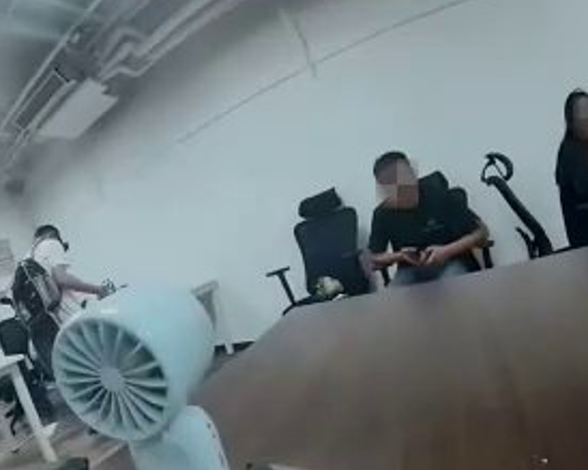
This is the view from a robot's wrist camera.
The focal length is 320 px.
Q: please estimate depth for the spot at column 391, row 181
Answer in cm. Roughly is fine. Write numbers in words.
A: one hundred seventy-six centimetres
Q: please estimate depth for the spot at column 37, row 41
Answer in cm. Roughly is fine. Write numbers in words.
A: two hundred thirty-five centimetres
Q: please estimate depth for the spot at column 213, row 37
Answer in cm. Roughly is fine. Write numbers in words.
A: two hundred eighty-two centimetres
Q: please estimate depth for the spot at column 108, row 252
Answer in cm. Roughly is fine. Write numbers in words.
A: three hundred forty-four centimetres
Q: please estimate depth for the spot at column 432, row 376
Answer in cm. Roughly is fine. Write numbers in words.
A: thirty-four centimetres
Q: please estimate depth for the spot at column 273, row 196
Answer in cm. Roughly is fine. Write numbers in words.
A: two hundred eighty centimetres
